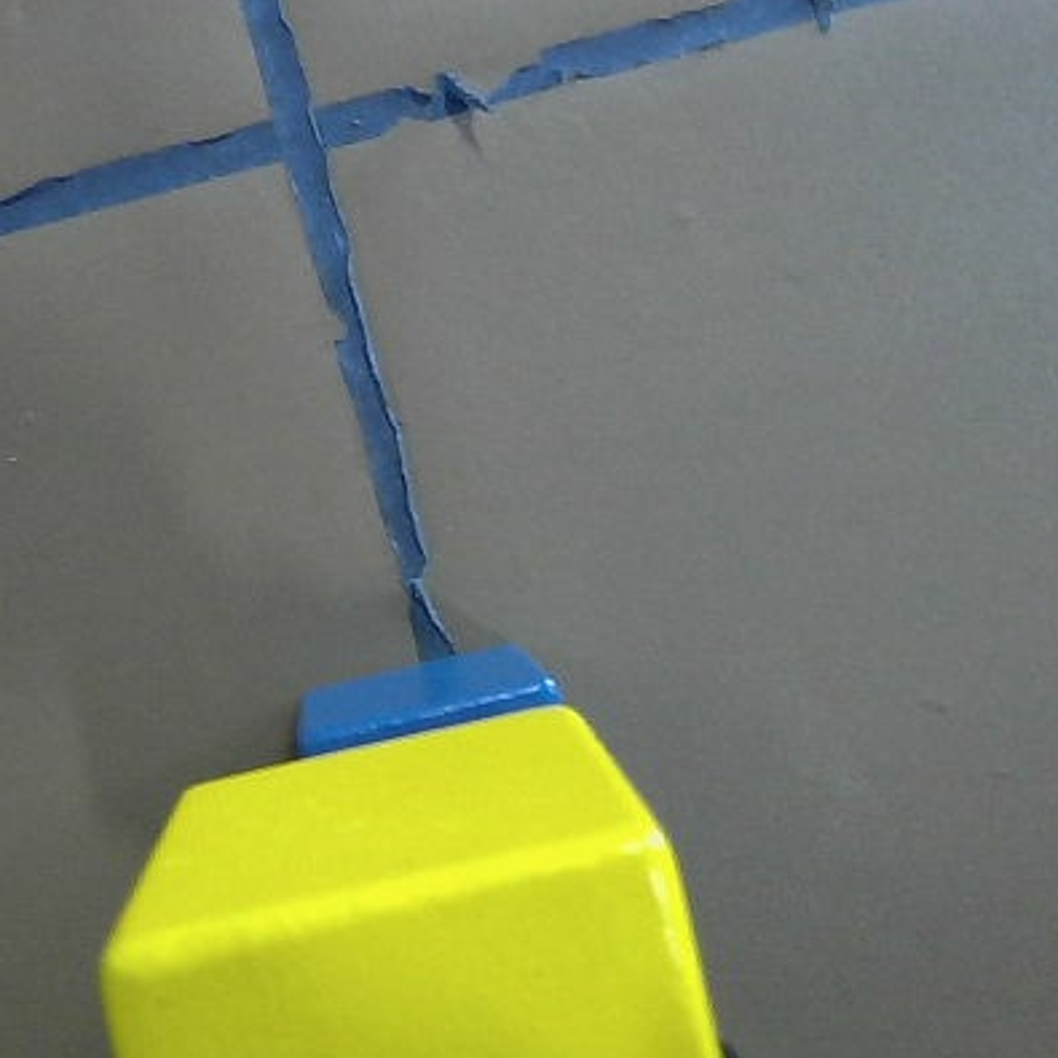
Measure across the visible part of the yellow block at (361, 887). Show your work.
Real span ≈ 6.4 cm
Edges: (137, 887), (681, 887)
Span in the image = 681 − 137 = 544 px
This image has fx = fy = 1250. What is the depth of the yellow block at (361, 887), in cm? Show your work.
Distance = focal length × real span / span in the image = 1250 × 6.4 / 544 = 14.7 cm
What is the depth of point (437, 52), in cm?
28.5
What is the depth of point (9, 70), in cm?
28.0
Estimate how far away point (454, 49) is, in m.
0.29
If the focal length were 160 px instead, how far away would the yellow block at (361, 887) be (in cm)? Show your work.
Distance = focal length × real span / span in the image = 160 × 6.4 / 544 = 1.9 cm
